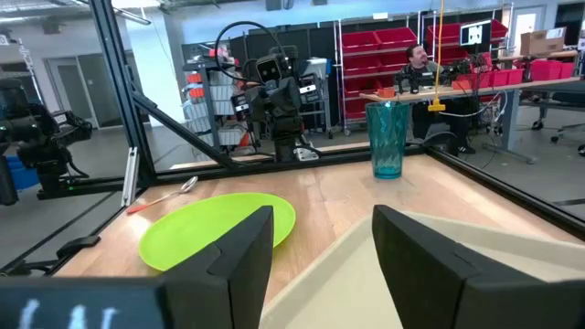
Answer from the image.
[request] Which of these is closer to the viewer: pixel <40, 76> or pixel <470, 111>?
[reply] pixel <470, 111>
[request] Need depth of pixel <516, 58> from the camera. Give it in feet.
[reply] 9.2
[request] Find the distance between pixel <431, 94> and the camera. Give it in feet.
[reply] 8.2
[request] What's the range from the camera to pixel <33, 77>, in feet?
[reply] 13.6
[request] what is distance of pixel <381, 33> to the camera
Give it in feet.
[reply] 13.9
[request] Checking: how far is pixel <348, 232> from my camera right now, in feet?
[reply] 1.4
[request] How far apart, point to point, are pixel <33, 77> and pixel <470, 111>, in feet?
[reply] 18.4
